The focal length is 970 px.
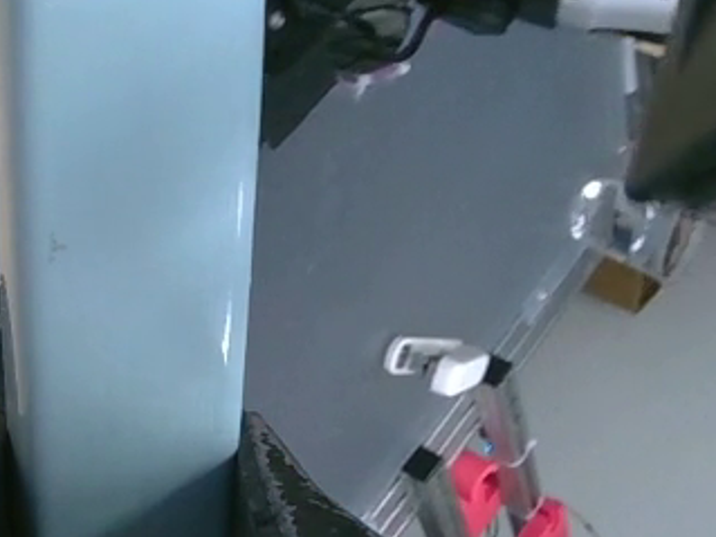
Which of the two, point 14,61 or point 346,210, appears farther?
point 346,210

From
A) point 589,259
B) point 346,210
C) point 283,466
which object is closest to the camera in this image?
point 283,466

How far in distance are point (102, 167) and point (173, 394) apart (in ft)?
0.098

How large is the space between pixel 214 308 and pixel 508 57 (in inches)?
27.12

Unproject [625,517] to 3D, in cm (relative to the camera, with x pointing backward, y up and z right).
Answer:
(-259.9, -62.8, 65.5)

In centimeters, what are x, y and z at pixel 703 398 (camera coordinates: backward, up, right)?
(-275.1, -34.2, 88.8)

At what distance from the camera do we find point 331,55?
588 mm

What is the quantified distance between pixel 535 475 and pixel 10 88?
1.014 metres

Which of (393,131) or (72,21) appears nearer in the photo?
(72,21)

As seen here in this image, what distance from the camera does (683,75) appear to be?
92 millimetres

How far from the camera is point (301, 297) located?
65.6cm

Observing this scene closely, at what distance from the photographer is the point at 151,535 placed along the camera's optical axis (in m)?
0.122

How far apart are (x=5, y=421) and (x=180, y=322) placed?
3.2 cm

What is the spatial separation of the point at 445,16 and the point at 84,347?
0.442 meters

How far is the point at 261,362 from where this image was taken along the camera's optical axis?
2.104 feet

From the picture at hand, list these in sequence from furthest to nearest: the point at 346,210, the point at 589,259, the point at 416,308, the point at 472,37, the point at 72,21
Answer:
1. the point at 589,259
2. the point at 416,308
3. the point at 472,37
4. the point at 346,210
5. the point at 72,21

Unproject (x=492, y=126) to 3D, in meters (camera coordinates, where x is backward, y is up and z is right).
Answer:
(-0.787, 0.111, 0.101)

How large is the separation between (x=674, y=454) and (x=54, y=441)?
2.732 meters

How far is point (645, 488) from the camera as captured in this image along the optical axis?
2.633 metres

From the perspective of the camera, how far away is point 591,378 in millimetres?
2831

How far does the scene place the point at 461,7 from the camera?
506 mm

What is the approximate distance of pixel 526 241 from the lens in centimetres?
90.7

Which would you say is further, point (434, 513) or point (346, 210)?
point (434, 513)
